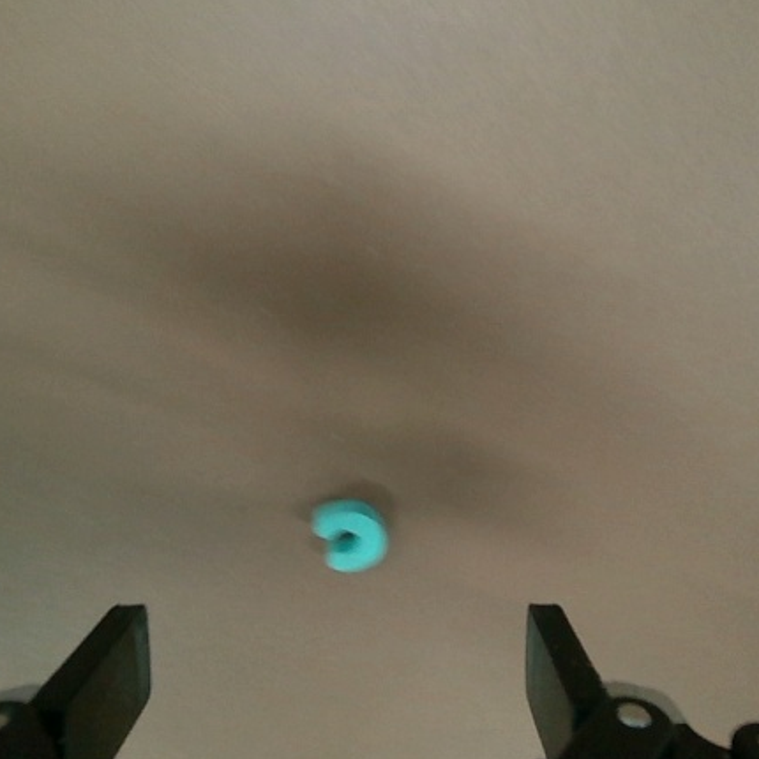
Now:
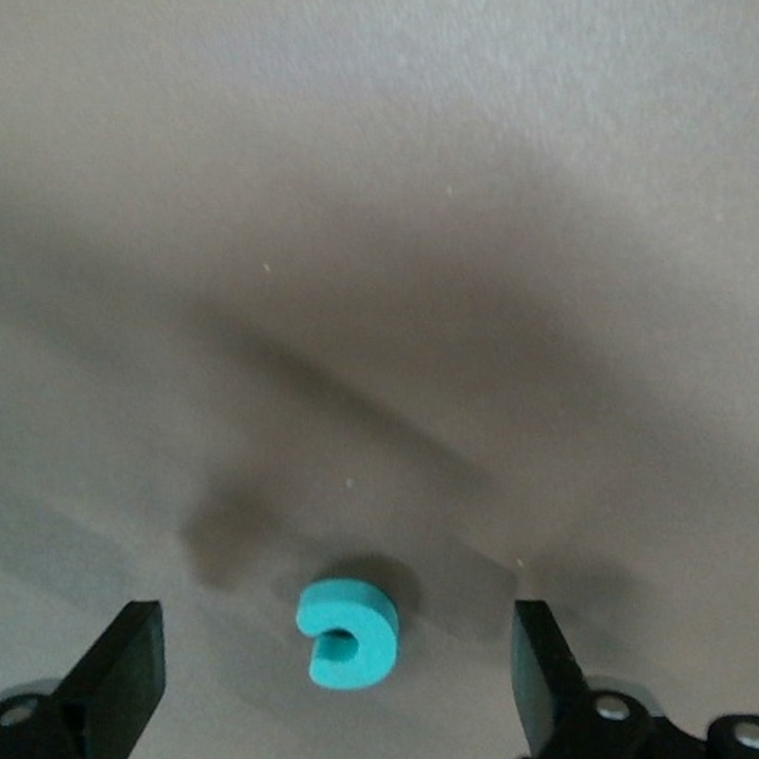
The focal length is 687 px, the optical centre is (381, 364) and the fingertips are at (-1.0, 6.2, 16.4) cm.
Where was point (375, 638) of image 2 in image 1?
[372, 534]
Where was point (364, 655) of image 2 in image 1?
[365, 547]
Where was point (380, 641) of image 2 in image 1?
[376, 536]
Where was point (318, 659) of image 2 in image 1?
[333, 552]
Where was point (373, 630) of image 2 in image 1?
[370, 529]
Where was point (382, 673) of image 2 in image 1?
[379, 557]
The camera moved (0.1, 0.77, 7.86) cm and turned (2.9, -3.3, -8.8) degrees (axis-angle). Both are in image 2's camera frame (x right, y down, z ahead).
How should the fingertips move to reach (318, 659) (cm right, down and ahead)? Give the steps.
In image 1: (333, 552)
Lens distortion: small
Corrected for the turn = (333, 552) rotated by (-2.9, 3.3, 8.8) degrees = (341, 582)
Shift in y = 582 - 659 = -77 px
Pixels from centre = 582 - 364 = 218 px
Depth = (focal length * move down - pixels from centre * move ahead) / shift = (687 * 0.77 - 218 * 7.86) / (-77) = (528.99 - 1713.48) / (-77) = -1184.49 / (-77) = 15.4 cm
Right of the camera = (x - centre x) * depth / focal length = (318 - 381) * 15.4 / 687 = -1.4 cm
Down from the camera = (y - centre y) * depth / focal length = (659 - 364) * 15.4 / 687 = 6.6 cm
From the fingertips = (right, down, depth) - fingertips = (-1.4, 6.6, 15.4) - (-1.0, 6.2, 16.4) = (-0.4, 0.4, -1.0) cm
If I closed now, would that point be between the fingertips? yes
